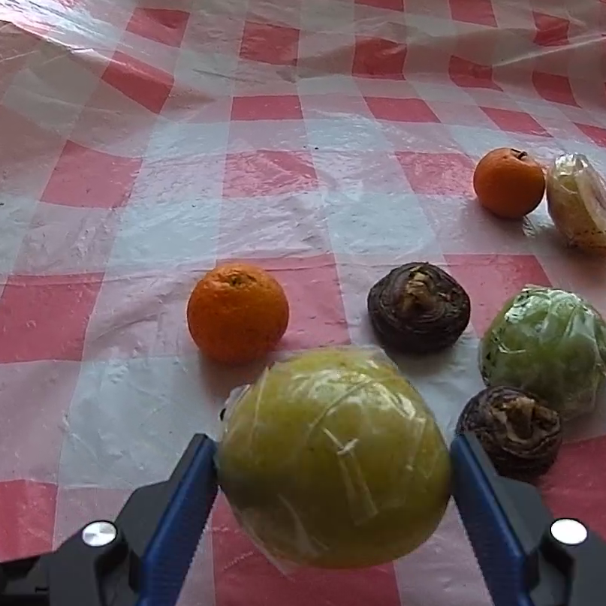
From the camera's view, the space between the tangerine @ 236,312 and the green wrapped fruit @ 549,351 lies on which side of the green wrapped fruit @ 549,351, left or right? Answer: Left.
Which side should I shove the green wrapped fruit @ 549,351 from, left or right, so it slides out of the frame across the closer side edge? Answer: Left.
